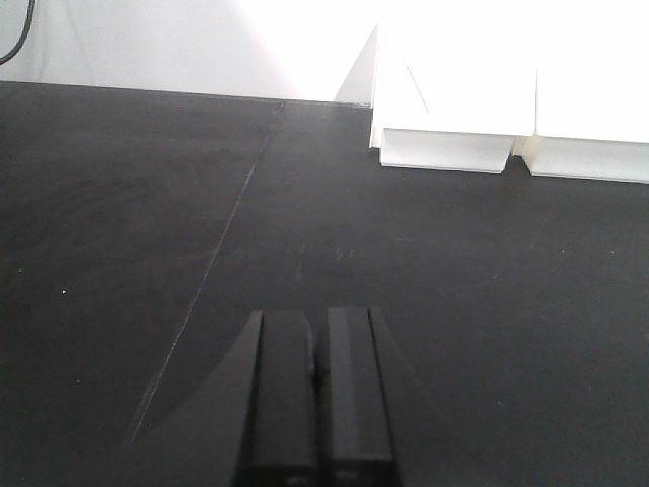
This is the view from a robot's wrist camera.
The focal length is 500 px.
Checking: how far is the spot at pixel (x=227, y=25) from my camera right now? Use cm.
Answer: 69 centimetres
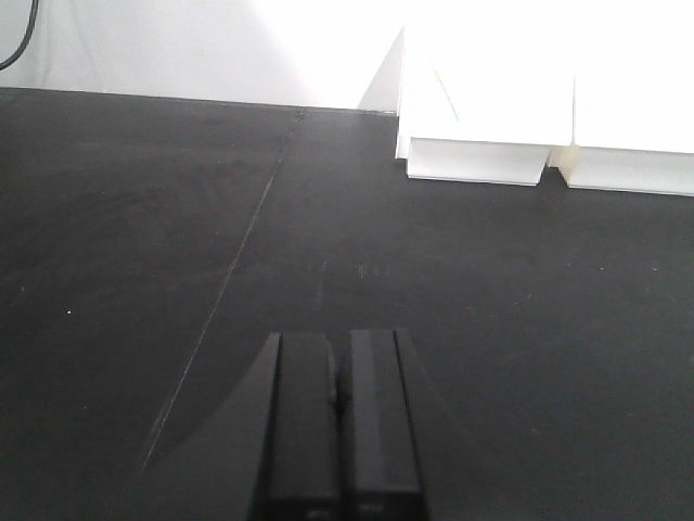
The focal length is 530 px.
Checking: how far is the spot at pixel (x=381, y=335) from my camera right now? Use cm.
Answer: 11 centimetres
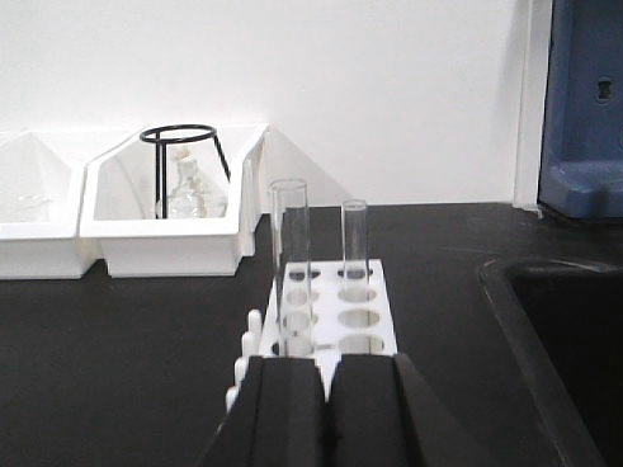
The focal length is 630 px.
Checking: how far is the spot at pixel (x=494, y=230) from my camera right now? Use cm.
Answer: 71 centimetres
